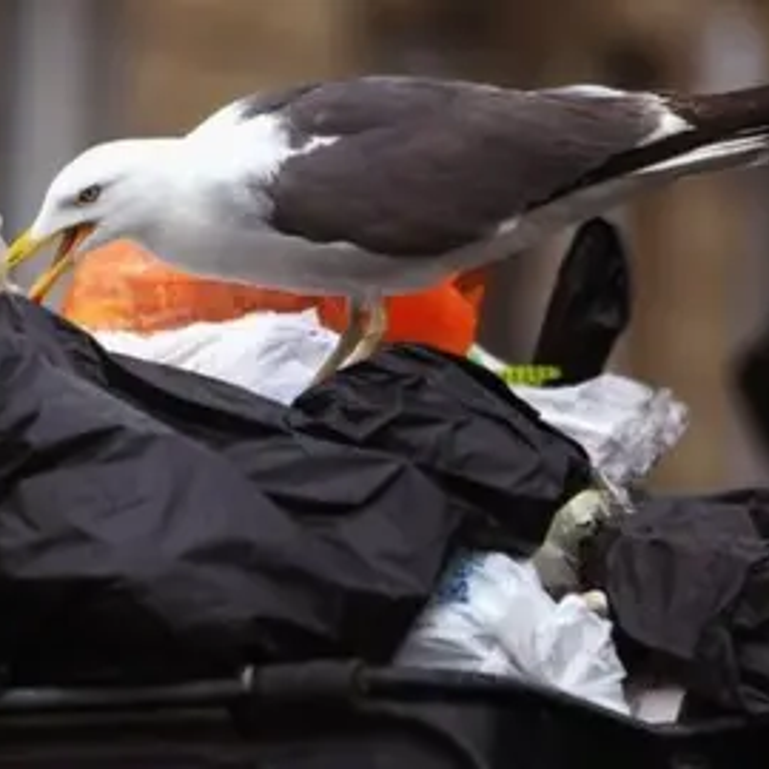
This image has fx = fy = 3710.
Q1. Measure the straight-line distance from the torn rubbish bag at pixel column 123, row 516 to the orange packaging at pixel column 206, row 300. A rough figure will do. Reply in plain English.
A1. About 2 feet apart.

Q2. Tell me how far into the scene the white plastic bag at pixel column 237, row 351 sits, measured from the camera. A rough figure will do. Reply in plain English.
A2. Depth: 7 feet.

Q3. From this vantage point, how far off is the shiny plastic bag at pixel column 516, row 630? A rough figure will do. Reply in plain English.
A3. Depth: 6 feet.

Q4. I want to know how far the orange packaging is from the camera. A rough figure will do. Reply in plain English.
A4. Looks like 8 feet.

